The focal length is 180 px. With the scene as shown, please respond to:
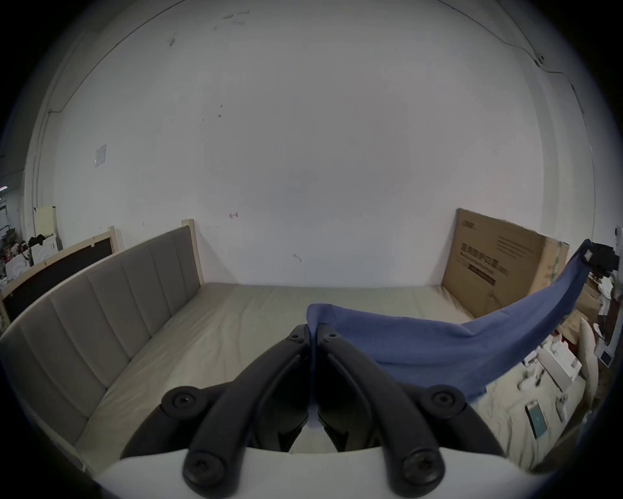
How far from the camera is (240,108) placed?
2.317 ft

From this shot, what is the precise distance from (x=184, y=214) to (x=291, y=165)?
25.93 inches

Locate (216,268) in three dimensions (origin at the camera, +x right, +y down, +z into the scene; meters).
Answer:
(-0.553, 0.104, 0.982)

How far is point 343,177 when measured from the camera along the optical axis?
829 millimetres

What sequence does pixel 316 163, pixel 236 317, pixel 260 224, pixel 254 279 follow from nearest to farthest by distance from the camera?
pixel 236 317 → pixel 316 163 → pixel 260 224 → pixel 254 279

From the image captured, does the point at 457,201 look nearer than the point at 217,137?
No

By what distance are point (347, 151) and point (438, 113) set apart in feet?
2.062

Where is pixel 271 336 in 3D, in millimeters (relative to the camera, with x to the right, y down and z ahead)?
(-151, 321, 629)

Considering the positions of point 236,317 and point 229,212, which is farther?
point 229,212

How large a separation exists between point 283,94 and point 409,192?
80.9cm

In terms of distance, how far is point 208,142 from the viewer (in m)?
0.759

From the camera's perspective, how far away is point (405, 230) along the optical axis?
91.0 cm

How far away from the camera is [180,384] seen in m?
0.364

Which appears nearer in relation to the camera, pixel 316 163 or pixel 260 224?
pixel 316 163

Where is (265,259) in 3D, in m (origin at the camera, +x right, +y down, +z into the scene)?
(-0.246, 0.047, 0.962)

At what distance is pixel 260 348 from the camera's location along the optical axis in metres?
0.564

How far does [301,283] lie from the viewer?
100.5cm

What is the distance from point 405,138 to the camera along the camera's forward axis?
752mm

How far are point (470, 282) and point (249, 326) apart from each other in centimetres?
111.3

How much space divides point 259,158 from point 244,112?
0.875ft

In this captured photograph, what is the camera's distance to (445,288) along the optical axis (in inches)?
37.32

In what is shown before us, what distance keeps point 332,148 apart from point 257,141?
1.190ft

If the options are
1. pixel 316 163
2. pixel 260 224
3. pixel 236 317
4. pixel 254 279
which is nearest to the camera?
pixel 236 317
